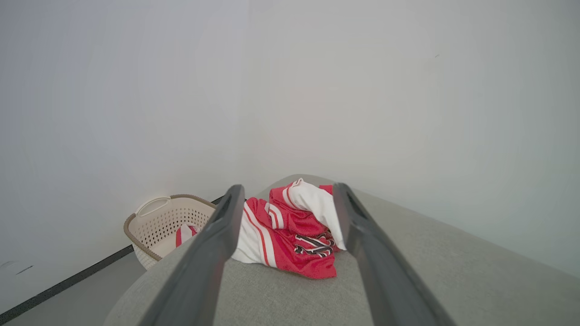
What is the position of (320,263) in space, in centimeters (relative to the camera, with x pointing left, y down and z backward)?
(-4.1, 14.3, -29.8)

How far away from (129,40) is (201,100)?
0.25 meters

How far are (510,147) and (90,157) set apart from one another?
97.9 cm

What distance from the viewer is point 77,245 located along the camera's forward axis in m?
0.53

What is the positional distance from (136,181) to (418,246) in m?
0.69

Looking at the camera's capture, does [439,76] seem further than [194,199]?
No

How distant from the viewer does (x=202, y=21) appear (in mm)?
627

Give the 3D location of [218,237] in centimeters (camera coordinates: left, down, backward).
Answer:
(2.4, 2.7, -7.5)

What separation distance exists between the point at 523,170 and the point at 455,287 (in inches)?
16.24

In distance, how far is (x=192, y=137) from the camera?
0.74 m

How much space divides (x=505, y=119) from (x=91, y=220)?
102.2 centimetres

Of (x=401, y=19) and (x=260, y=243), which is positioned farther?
(x=401, y=19)

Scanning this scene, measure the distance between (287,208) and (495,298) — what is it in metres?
0.30

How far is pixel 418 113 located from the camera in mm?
569

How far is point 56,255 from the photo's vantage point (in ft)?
1.61

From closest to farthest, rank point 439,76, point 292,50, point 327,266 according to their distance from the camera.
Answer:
point 327,266, point 439,76, point 292,50

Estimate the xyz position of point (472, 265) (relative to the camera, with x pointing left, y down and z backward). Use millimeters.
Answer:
(-279, 166, -327)

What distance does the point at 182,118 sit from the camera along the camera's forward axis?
2.244 ft

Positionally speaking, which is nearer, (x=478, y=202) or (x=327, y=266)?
(x=327, y=266)

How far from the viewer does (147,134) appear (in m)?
0.61

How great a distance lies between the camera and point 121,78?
51.0 cm

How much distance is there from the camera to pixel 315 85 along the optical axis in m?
0.68

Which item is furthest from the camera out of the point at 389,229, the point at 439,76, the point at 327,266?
the point at 439,76
